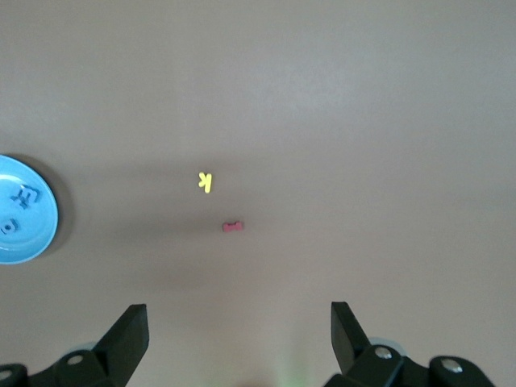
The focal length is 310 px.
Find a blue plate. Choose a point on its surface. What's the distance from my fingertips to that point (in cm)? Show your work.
Where the fingertips would meet: at (239, 308), depth ≈ 16.4 cm
Blue plate: at (27, 201), depth ≈ 55.0 cm
Ahead = object depth - fingertip depth = 55.0 - 16.4 = 38.6 cm
Right of the fingertips ≈ -40.2 cm
Down from the fingertips ≈ -4.8 cm
Distance = √(ahead² + right² + down²) = √(38.6² + (-40.2)² + (-4.8)²) = 55.9 cm
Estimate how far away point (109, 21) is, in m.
0.495
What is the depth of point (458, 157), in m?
0.563
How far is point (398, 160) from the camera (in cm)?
56.2
